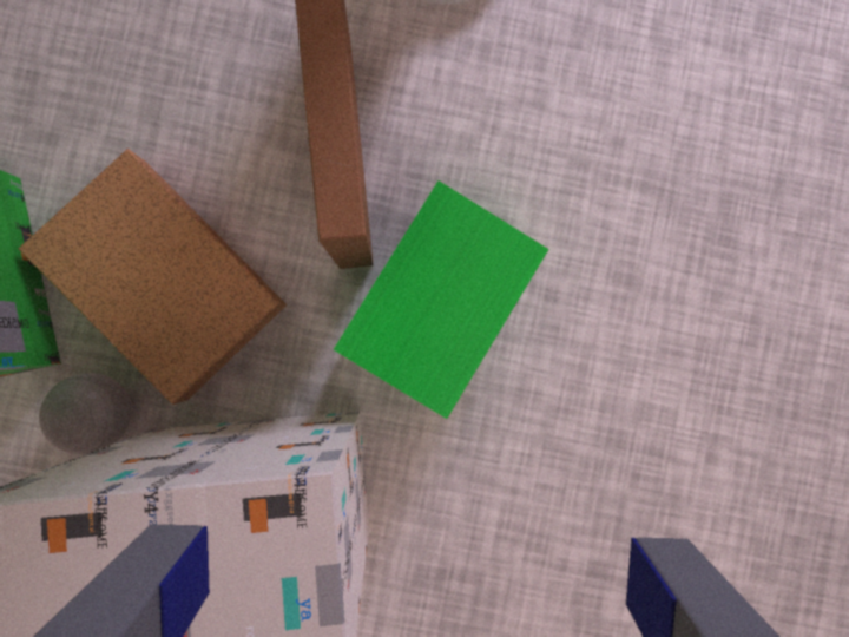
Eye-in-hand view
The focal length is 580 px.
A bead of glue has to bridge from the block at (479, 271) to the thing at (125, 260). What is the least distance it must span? 3.8 cm
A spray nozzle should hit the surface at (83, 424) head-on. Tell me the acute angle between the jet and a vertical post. 24°
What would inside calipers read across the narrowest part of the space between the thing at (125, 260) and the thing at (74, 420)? 1.3 cm
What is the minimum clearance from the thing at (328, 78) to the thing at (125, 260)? 3.4 cm
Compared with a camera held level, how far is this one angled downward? 86°
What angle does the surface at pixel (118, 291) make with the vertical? 90°
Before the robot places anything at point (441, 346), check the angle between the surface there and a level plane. 0°
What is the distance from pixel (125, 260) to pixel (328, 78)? 14.1 cm
